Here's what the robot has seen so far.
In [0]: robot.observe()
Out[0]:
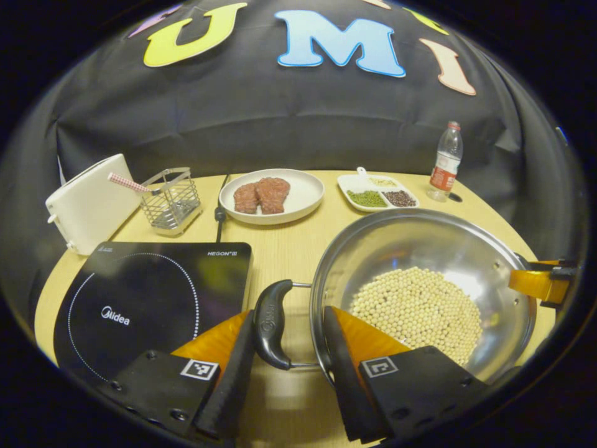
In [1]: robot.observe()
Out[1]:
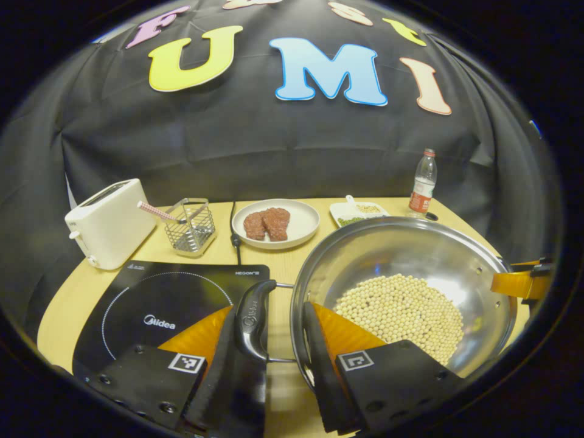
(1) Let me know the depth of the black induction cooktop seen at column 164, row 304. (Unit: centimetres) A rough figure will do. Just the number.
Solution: 21
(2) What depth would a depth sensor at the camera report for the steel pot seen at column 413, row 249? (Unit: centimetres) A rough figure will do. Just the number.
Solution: 24
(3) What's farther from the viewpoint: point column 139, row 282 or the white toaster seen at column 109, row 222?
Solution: white toaster seen at column 109, row 222
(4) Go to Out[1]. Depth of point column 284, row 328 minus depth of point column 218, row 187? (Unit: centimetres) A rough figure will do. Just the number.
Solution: -37
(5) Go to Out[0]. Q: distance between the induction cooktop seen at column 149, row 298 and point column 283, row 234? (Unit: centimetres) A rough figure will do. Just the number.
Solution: 23
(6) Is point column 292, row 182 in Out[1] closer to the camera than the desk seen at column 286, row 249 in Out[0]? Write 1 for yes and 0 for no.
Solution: 0
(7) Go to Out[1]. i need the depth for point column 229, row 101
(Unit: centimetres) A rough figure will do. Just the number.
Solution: 44
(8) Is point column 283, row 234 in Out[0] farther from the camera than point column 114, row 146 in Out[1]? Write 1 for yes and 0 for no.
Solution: 0
